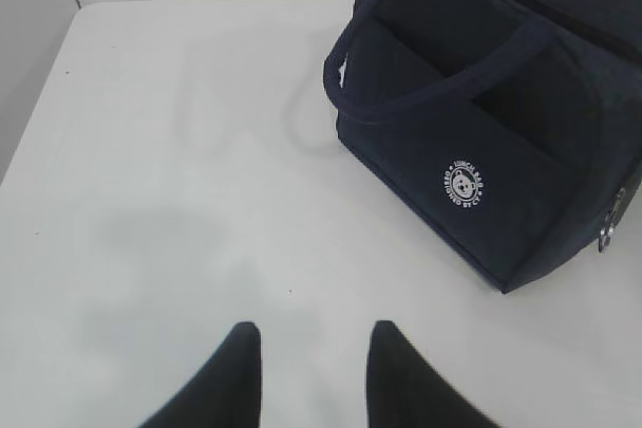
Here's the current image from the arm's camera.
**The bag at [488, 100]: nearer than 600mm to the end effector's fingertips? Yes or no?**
Yes.

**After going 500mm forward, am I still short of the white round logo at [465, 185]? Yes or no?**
No.

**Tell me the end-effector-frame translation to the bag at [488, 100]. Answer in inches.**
4.3in right, 1.2in up, 8.9in forward.

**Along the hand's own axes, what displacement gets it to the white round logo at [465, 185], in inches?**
4.3in right, 1.3in down, 10.0in forward.

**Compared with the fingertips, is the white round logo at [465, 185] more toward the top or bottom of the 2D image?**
Top.

